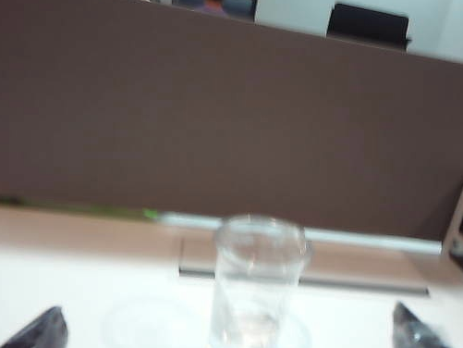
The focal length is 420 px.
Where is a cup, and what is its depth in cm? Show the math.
Pixel: (255, 295)
Edges: (213, 292), (292, 297)
Span in the image = sqrt((292 - 213)**2 + (297 - 292)**2) = 79 px
Actual span ~ 7.4 cm
Depth = focal length * actual span / span in the image = 420 * 7.4 / 79 = 39.3 cm
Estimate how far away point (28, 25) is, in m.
0.55
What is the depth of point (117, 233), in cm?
62.8
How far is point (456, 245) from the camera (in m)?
0.72
